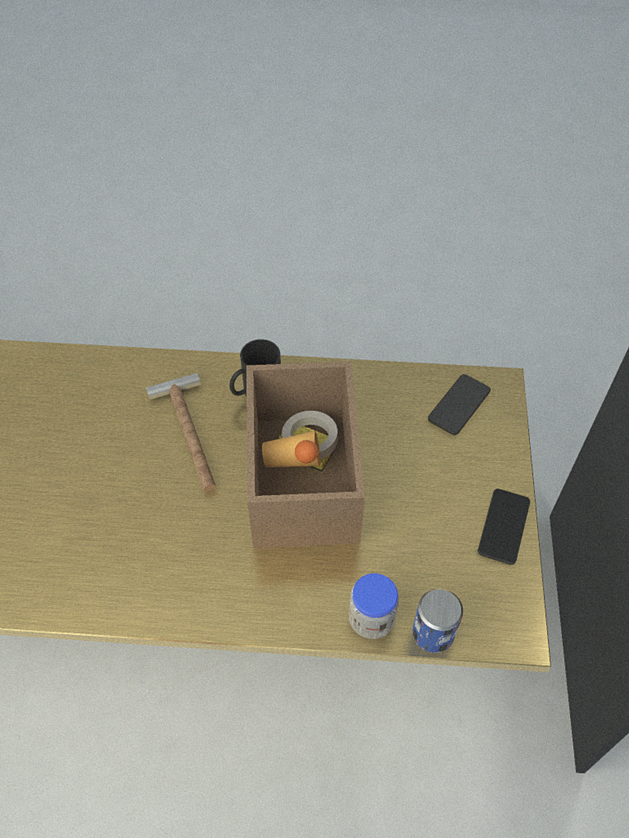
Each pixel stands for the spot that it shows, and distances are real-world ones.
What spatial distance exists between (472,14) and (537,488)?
8.196 feet

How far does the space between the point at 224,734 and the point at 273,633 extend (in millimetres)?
667

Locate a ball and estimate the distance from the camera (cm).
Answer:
(306, 452), 152.6 cm

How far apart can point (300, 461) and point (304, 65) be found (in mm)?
2621

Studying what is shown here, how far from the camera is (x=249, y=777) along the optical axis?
77.32 inches

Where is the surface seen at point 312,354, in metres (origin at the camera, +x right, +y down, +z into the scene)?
(-0.007, -0.204, 2.698)

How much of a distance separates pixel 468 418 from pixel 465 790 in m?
0.877

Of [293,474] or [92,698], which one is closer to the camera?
[293,474]

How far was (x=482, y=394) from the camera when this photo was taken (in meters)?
1.781

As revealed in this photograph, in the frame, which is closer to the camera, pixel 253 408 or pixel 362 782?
pixel 253 408

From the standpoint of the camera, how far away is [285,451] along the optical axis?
1577 mm

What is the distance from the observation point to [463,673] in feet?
6.912

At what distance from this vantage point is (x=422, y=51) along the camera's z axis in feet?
12.089

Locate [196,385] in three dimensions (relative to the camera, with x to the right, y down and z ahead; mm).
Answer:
(-249, -70, 1791)

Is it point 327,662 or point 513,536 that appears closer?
point 513,536

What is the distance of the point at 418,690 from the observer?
2082 mm

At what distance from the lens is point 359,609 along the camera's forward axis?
4.610ft

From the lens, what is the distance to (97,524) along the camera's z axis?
161.1 cm
